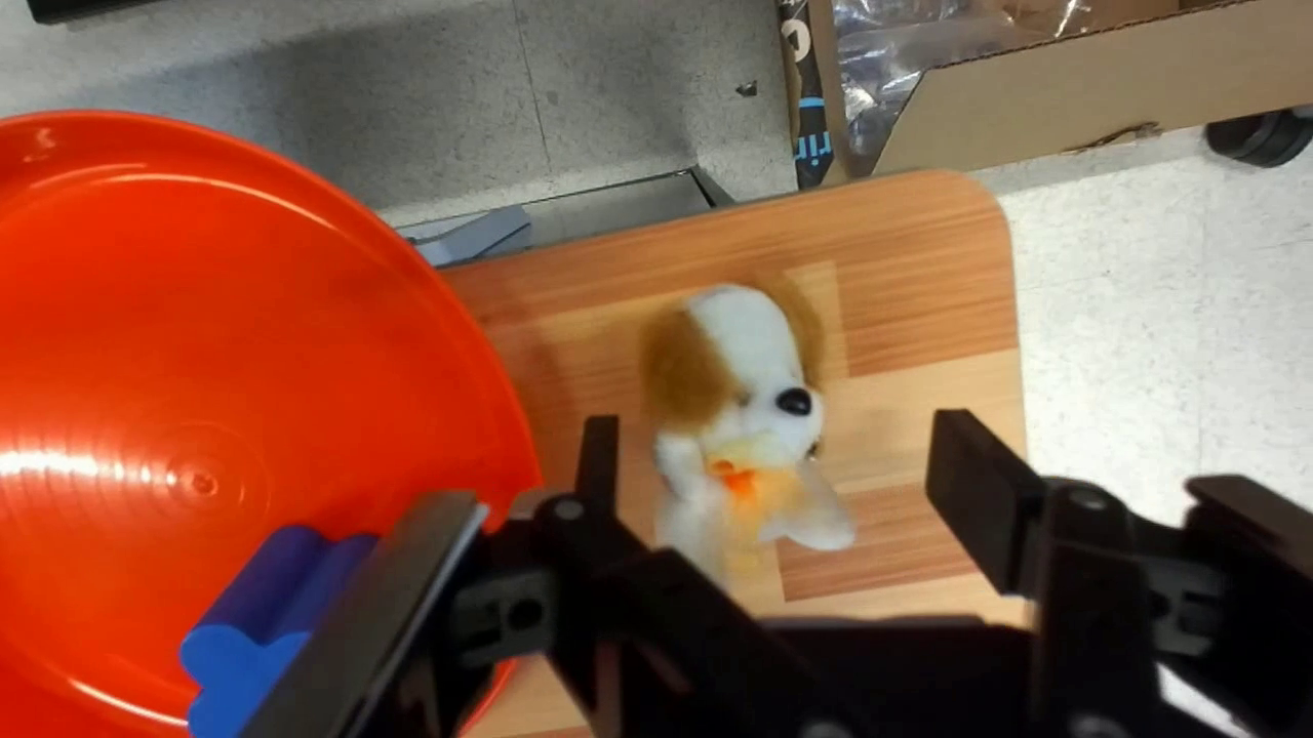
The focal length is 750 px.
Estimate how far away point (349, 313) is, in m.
0.183
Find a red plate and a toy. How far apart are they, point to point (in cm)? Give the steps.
Red plate: pixel (252, 380), depth ≈ 19.1 cm
Toy: pixel (731, 357), depth ≈ 18.2 cm
Gap across the image ≈ 12.1 cm
Depth gap = 19.1 - 18.2 = 0.9 cm
Straight-line distance = sqrt(gap across the image^2 + depth gap^2) = sqrt(12.1^2 + 0.9^2) = 12.1 cm
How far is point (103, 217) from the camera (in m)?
0.176
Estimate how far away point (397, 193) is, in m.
0.767
